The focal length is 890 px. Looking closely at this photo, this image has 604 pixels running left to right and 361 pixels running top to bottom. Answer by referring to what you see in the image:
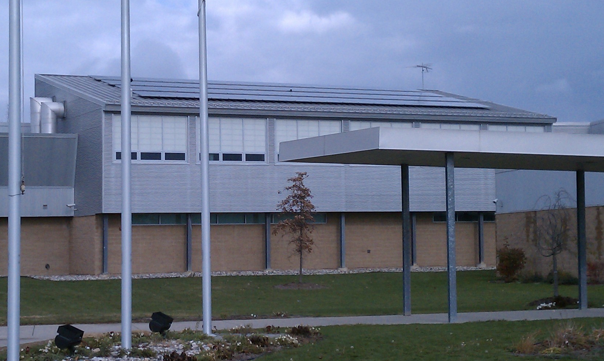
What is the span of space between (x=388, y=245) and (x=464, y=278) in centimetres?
618

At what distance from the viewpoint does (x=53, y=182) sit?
42.4m

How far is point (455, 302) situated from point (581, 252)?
15.5 ft

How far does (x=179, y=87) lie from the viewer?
4565 centimetres

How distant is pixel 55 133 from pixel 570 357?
115 feet

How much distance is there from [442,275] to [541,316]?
2124 cm

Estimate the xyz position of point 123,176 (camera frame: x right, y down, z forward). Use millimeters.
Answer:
(-2935, -65, 14498)

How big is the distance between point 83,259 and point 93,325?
2100 centimetres

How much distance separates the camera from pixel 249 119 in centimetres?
4371

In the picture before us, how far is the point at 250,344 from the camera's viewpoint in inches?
619

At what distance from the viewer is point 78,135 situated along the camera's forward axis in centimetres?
4266

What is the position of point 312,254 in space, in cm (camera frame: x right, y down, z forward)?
(52, 378, 4603)

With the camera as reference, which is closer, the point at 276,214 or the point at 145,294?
the point at 145,294

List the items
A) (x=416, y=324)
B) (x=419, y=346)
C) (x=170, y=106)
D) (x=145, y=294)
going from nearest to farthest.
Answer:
(x=419, y=346) < (x=416, y=324) < (x=145, y=294) < (x=170, y=106)

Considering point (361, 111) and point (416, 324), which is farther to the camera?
point (361, 111)

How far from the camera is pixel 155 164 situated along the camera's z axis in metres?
41.5

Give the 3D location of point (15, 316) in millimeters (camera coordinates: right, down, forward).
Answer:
(-3957, 1889, 12047)

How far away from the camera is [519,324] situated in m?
18.9

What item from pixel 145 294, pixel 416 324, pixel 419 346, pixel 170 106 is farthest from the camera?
pixel 170 106

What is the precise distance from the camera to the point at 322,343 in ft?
53.6

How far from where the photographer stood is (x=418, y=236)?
48.9 meters

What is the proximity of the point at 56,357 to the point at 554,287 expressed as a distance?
19988 mm

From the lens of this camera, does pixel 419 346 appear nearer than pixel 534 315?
Yes
